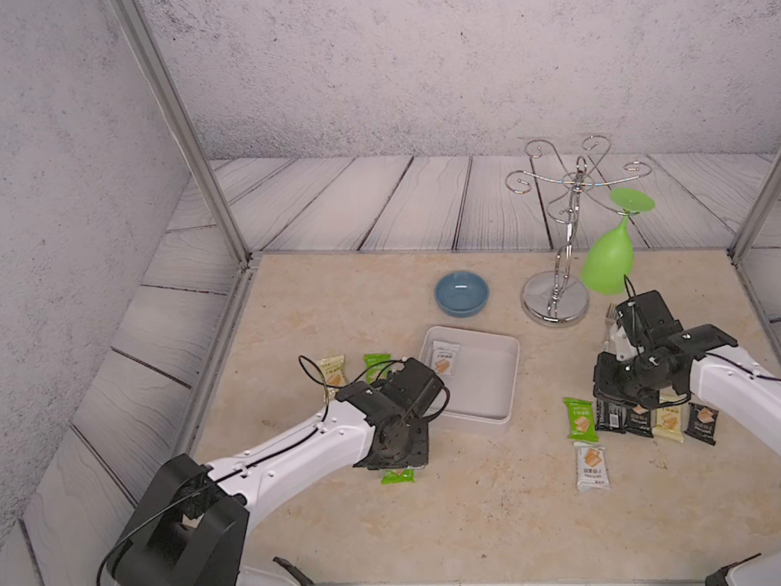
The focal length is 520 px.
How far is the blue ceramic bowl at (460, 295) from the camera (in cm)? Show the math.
Real size: about 11.9 cm
Opposite edges: (433, 295), (488, 295)
Apparent size = 488 - 433 = 55 px
Distance = focal length * real size / apparent size = 520 * 11.9 / 55 = 112.5 cm
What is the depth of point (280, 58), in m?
0.931
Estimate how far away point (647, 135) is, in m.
1.048
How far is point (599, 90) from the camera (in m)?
0.979
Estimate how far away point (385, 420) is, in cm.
60.4
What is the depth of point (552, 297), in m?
1.124
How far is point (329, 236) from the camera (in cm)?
124.5
